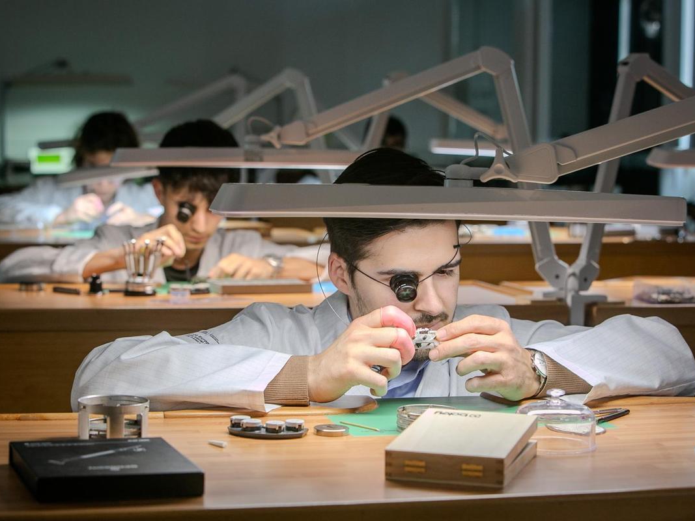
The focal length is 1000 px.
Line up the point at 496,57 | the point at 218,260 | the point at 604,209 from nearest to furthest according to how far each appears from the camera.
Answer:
the point at 604,209
the point at 496,57
the point at 218,260

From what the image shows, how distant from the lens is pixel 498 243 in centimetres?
470

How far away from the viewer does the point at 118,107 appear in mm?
8172

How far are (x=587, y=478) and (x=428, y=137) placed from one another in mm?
7898

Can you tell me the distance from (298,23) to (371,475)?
7659 millimetres

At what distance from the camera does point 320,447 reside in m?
1.47

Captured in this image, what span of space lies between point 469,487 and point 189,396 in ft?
2.03

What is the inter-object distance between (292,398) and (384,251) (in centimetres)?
35

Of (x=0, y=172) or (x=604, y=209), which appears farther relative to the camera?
(x=0, y=172)

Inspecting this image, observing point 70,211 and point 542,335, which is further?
point 70,211

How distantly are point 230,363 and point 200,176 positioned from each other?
171 centimetres

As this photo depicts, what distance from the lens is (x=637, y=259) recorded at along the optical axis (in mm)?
4936

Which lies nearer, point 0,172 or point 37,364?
point 37,364

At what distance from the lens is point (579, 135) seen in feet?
4.94

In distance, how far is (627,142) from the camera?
1501mm

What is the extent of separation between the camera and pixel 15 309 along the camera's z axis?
9.05 ft

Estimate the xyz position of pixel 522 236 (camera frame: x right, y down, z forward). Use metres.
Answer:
(0.91, -0.13, 5.21)

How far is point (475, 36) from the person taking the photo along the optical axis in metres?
9.12

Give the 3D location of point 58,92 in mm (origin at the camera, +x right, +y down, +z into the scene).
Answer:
(-2325, -1348, 8061)

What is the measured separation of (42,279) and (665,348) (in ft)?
7.31

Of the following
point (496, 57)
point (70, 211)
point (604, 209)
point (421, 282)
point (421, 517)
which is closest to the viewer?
point (421, 517)

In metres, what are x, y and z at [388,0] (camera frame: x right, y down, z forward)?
(0.36, -2.29, 8.85)

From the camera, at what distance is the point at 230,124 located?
11.9 ft
